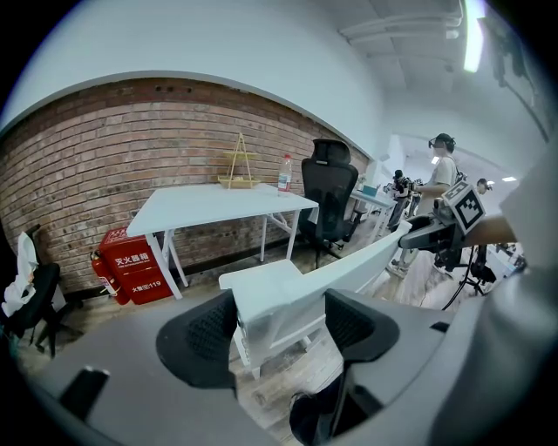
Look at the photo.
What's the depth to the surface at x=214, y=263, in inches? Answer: The depth is 43.3 in.
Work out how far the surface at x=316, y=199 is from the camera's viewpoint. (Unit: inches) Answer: Roughly 43.1 in.
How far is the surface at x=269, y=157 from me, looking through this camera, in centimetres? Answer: Close to 104.0 cm.
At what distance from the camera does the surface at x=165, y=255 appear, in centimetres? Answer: Maybe 48.3 cm.
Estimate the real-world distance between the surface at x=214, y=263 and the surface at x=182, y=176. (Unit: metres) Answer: The distance is about 0.772 m.
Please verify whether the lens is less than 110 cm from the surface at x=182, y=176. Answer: Yes.
